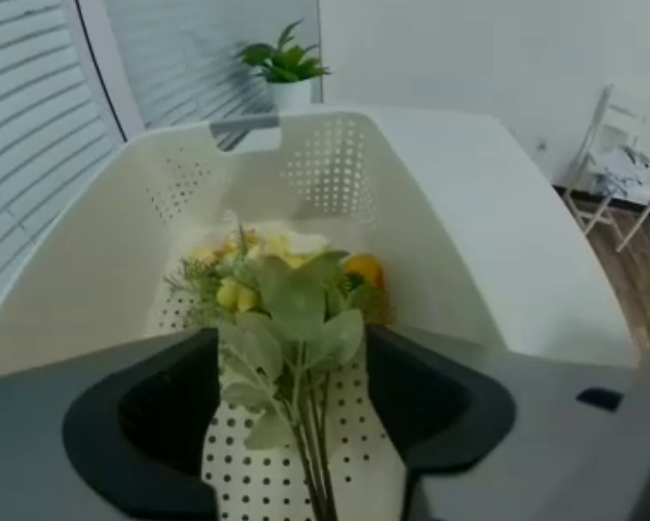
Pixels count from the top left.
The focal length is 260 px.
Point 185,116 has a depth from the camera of 34.0 centimeters.
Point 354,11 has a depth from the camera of 81.0 centimeters.
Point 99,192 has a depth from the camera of 16.0 centimeters.
